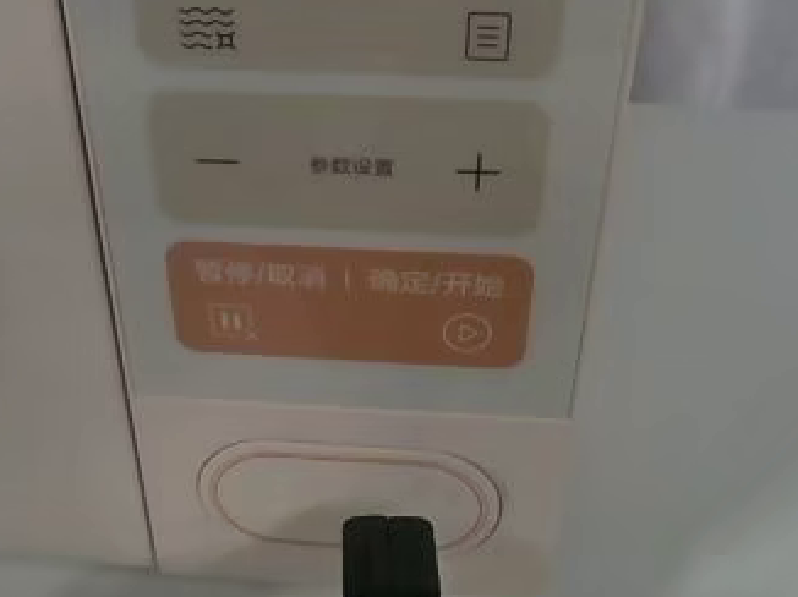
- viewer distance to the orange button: 158 millimetres.
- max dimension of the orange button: 59 millimetres.
